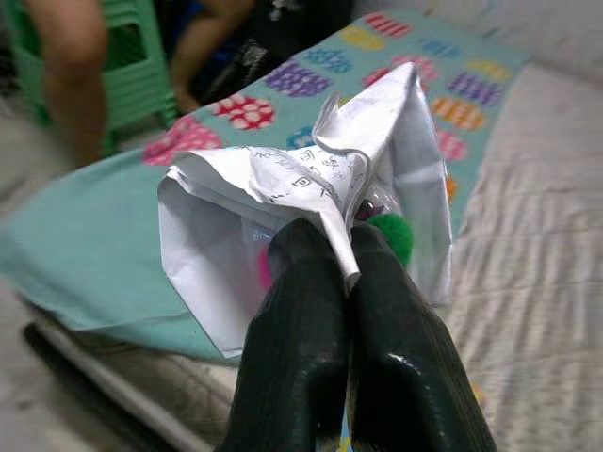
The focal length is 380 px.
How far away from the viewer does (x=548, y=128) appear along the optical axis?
34.40 inches

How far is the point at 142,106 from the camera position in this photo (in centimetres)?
111.0

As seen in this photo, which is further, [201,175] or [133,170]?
[133,170]

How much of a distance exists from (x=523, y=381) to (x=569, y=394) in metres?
0.051

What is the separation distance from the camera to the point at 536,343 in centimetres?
45.8

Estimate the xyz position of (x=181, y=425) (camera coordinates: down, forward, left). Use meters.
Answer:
(0.198, 0.386, 0.117)

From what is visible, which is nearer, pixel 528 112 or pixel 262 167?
pixel 262 167

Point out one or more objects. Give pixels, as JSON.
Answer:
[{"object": "crumpled white paper", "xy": [311, 202]}]

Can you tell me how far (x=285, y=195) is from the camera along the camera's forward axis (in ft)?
0.311

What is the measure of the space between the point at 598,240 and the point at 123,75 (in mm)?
1101

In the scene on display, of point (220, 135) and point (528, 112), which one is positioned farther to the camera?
point (528, 112)

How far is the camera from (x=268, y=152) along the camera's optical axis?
11.1cm

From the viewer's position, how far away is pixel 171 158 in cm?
56.8

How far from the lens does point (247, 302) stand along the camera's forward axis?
0.117m

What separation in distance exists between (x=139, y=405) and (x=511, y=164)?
73.1 centimetres

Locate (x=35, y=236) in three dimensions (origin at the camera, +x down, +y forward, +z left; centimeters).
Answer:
(1.1, 43.1, 29.4)

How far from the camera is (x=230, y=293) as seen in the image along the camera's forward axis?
11.7cm

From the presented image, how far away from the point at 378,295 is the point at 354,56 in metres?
0.986
